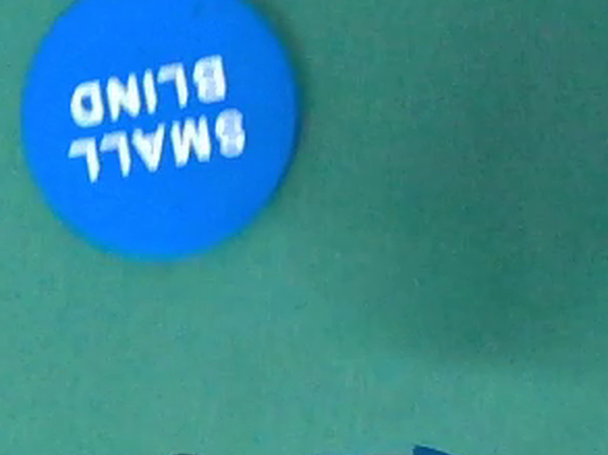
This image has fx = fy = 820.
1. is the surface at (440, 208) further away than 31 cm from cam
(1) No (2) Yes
(1) No
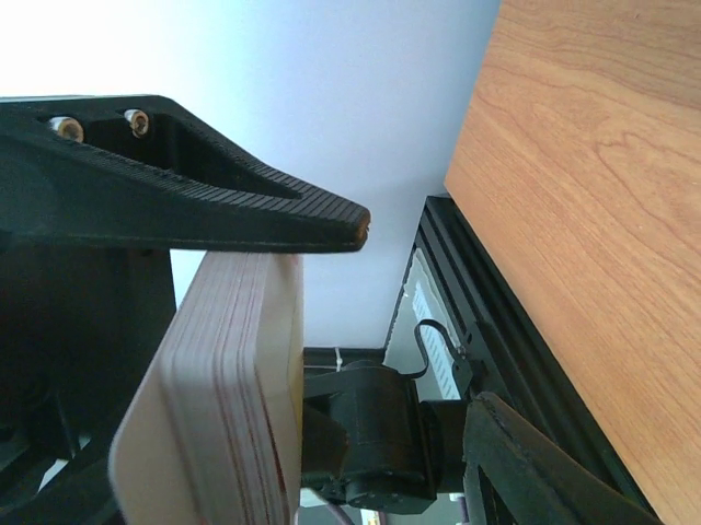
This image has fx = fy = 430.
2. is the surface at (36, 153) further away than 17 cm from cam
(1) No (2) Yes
(1) No
